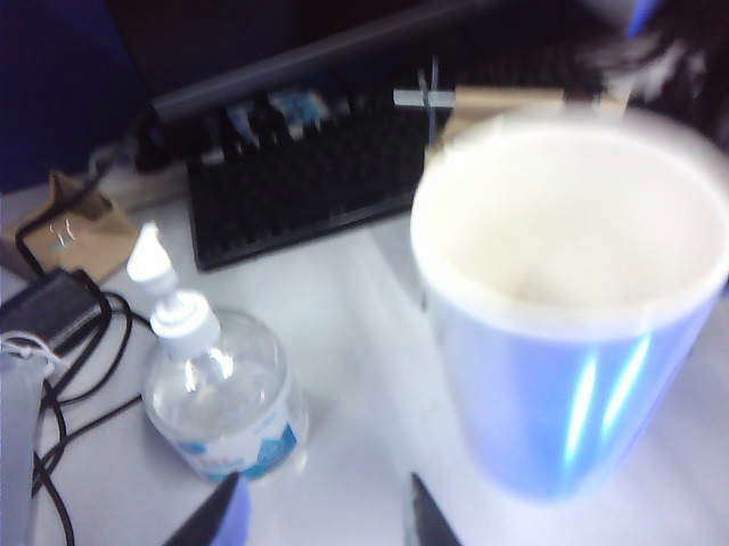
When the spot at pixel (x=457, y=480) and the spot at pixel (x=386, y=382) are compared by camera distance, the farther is the spot at pixel (x=386, y=382).
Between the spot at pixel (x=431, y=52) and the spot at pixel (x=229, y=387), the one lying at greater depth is the spot at pixel (x=431, y=52).
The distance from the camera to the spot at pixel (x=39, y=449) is 38.2 cm.
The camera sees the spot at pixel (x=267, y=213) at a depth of 48.8 cm.
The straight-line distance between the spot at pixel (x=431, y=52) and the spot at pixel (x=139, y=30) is 33.2 cm.
